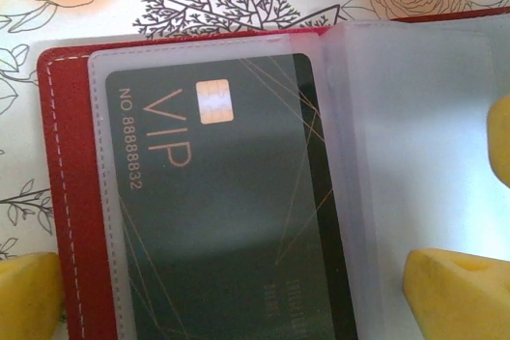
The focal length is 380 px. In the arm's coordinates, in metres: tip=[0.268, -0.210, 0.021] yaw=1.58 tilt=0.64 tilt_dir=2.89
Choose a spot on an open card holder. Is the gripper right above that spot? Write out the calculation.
Open card holder: pixel (70, 184)
Going straight down, the gripper lands at: (246, 264)
Offset right in the picture ≈ -0.043 m
Offset up in the picture ≈ 0.020 m
Picture right, in the arm's axes = (cos(yaw), sin(yaw)) = (cos(1.58), sin(1.58)) = (-0.009, 1.000)
Picture up, in the arm's axes = (-sin(yaw), cos(yaw)) = (-1.000, -0.009)
Move = offset right * picture right + offset up * picture up = -0.043 * (-0.009, 1.000) + 0.020 * (-1.000, -0.009) = (-0.020, -0.043) m
New position = tip + move = (0.268, -0.210) + (-0.020, -0.043) = (0.248, -0.253) m
Length of the move = sqrt((-0.020)^2 + (-0.043)^2) = 0.047 m
Lined up (within 0.02 m)? 0.047 >= 0.02, so no
